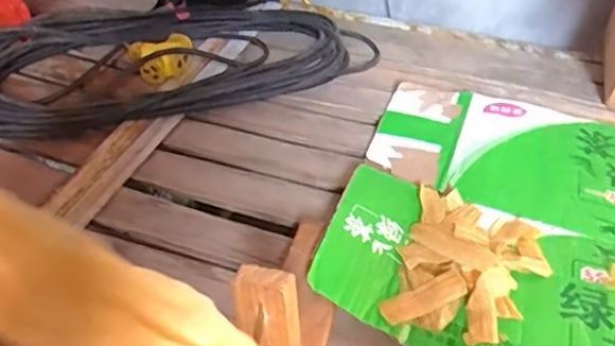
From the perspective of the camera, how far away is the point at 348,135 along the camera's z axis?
778 mm

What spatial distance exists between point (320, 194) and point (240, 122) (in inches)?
6.61

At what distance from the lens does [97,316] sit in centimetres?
13.1

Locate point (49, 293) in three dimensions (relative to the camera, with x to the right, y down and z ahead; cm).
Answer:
(-5.5, 2.6, 13.0)

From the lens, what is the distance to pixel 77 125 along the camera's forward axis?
777 mm

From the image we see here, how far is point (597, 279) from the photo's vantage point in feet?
1.977

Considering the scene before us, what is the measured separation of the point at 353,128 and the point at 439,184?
146 mm

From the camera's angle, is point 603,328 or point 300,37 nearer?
point 603,328

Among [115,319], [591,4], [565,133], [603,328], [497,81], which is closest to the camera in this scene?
[115,319]

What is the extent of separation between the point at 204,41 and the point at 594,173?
23.00 inches

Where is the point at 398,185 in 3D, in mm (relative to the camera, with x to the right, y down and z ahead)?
(98, 13, 669)

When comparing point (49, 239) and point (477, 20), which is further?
point (477, 20)

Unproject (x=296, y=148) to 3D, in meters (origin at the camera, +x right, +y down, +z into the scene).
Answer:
(-0.014, -0.031, 0.756)

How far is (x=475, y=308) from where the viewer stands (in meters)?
0.560

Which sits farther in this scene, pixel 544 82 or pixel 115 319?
pixel 544 82

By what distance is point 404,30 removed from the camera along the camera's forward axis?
100.3 centimetres

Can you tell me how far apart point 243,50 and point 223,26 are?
0.072 meters

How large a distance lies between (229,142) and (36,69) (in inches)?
12.94

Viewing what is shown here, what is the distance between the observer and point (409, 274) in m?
0.589

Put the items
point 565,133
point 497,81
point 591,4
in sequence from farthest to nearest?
1. point 591,4
2. point 497,81
3. point 565,133

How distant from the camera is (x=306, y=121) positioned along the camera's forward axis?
0.801 m

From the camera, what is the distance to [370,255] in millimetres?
596

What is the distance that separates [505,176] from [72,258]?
0.634 metres
